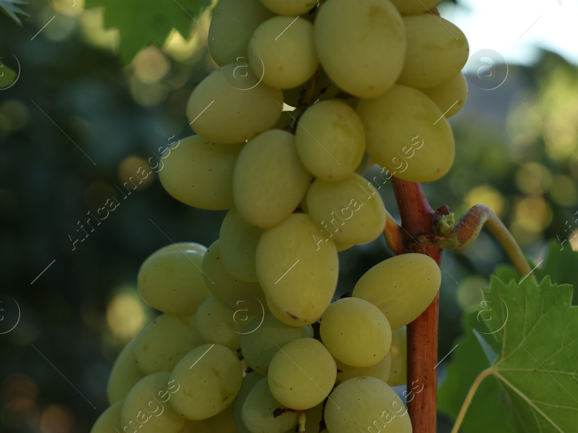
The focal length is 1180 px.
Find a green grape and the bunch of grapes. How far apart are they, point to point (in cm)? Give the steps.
Green grape: at (296, 268), depth ≈ 29.1 cm
Bunch of grapes: at (304, 149), depth ≈ 29.0 cm
Difference across the image ≈ 2.9 cm
Depth difference = 29.1 - 29.0 = 0.1 cm
Distance = √(difference across the image² + depth difference²) = √(2.9² + 0.1²) = 2.9 cm
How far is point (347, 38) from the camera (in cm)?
27.9
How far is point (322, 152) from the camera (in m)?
0.286
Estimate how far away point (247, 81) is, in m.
0.296
